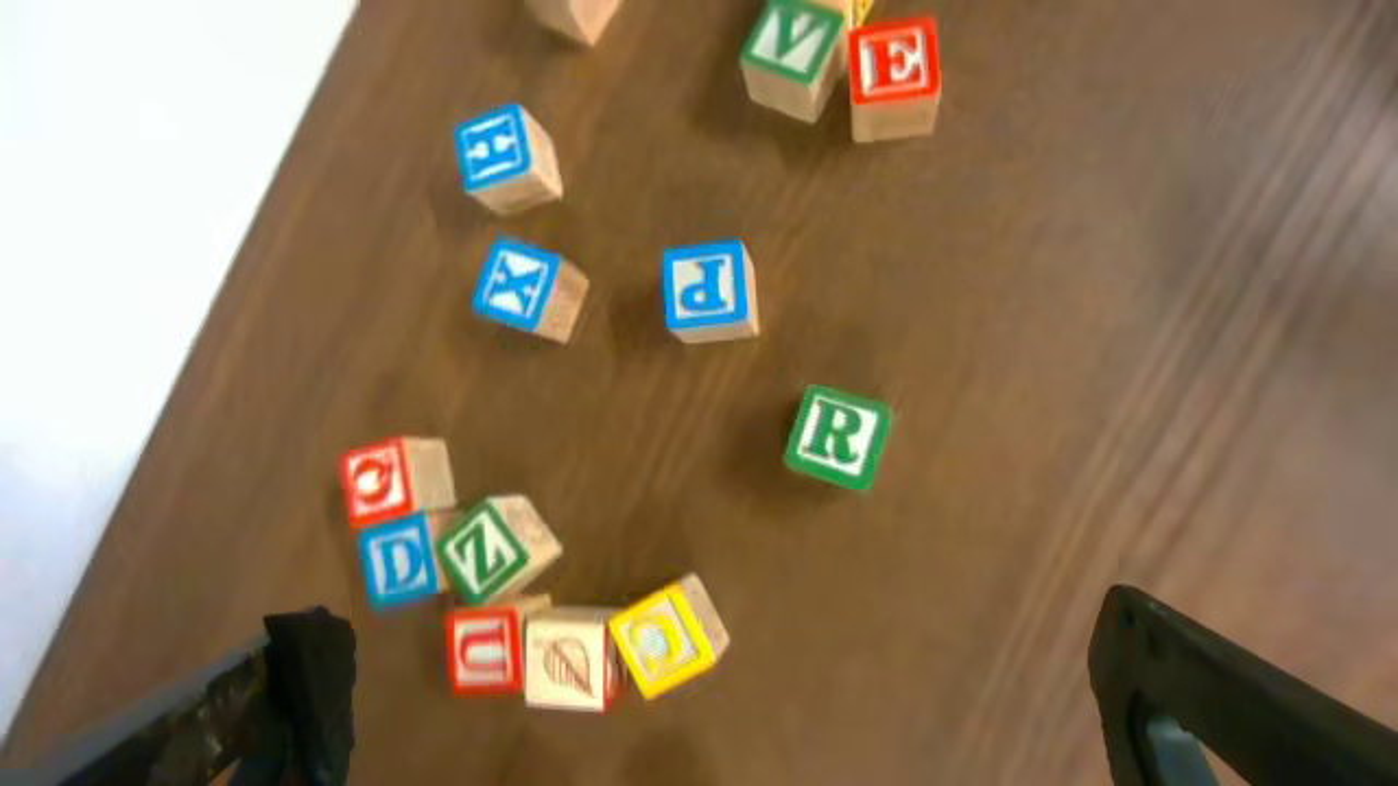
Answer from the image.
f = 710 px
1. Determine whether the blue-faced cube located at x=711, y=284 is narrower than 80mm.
Yes.
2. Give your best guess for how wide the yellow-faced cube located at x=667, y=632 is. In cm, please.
3.8cm.
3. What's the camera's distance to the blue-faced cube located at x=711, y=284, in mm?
257mm.
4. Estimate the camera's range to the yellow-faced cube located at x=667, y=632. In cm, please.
24.8cm.
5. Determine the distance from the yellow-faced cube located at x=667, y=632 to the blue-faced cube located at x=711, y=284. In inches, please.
4.9in.
